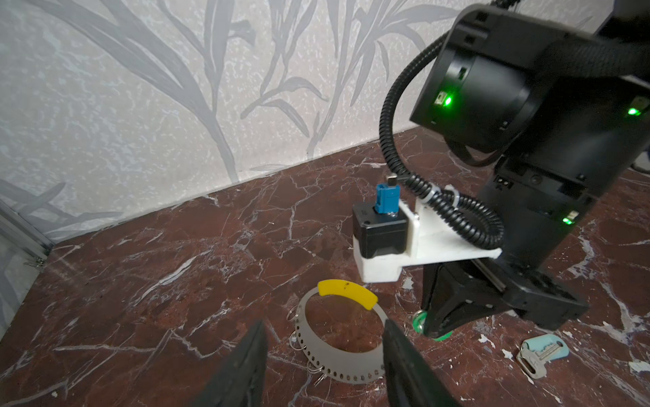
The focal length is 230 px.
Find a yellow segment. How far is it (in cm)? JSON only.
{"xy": [330, 287], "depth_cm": 32.4}
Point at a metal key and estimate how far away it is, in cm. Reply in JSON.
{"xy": [531, 359], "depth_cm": 25.1}
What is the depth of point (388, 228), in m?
0.14
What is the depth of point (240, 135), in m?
0.52
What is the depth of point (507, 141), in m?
0.14
